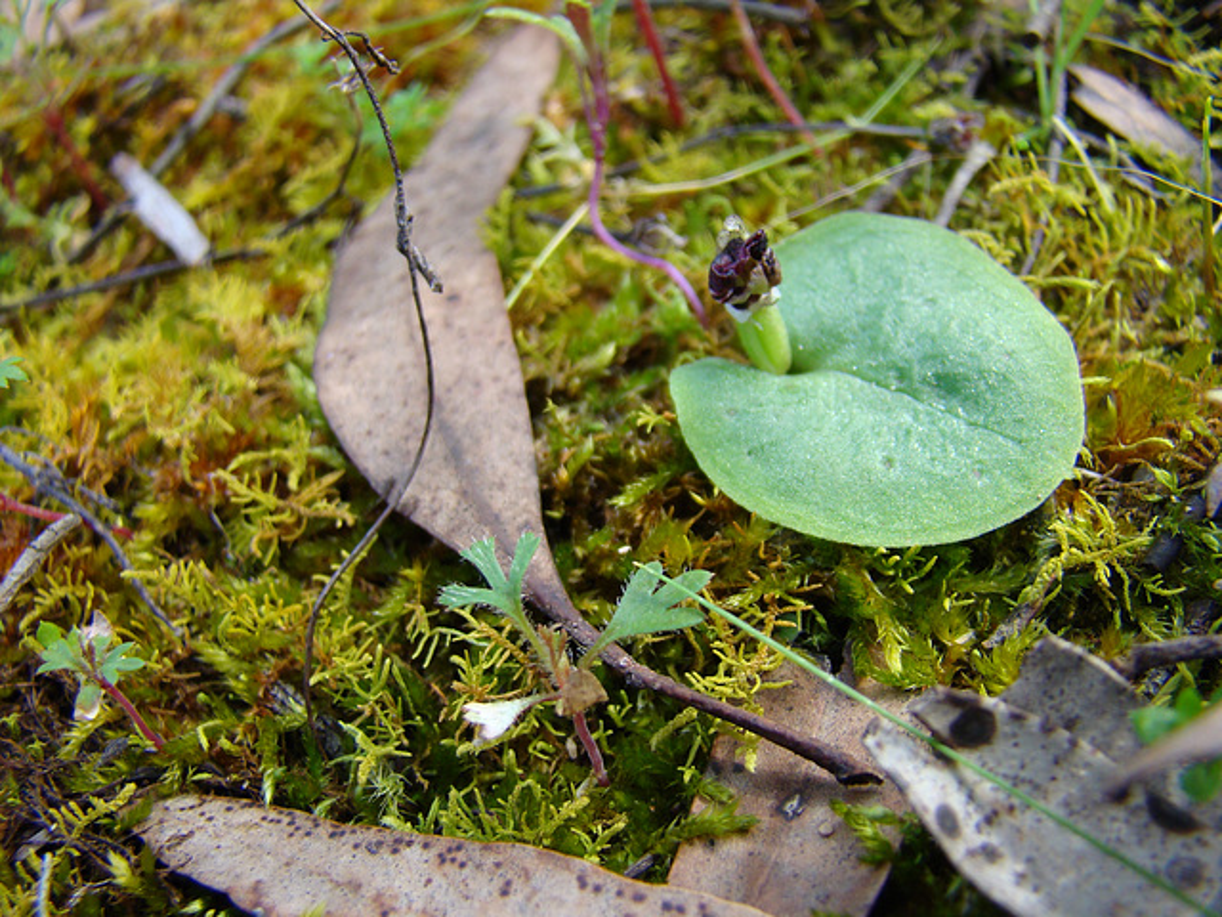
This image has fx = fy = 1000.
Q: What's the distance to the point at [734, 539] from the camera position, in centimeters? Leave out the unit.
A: 6.9
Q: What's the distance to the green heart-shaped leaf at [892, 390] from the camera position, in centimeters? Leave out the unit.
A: 7.0
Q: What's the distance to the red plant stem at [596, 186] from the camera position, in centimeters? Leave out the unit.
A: 8.4
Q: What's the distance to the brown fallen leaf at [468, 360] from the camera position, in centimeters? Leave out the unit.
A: 7.8
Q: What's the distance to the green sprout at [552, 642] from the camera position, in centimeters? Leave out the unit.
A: 6.1
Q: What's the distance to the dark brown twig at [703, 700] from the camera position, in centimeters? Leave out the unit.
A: 6.2
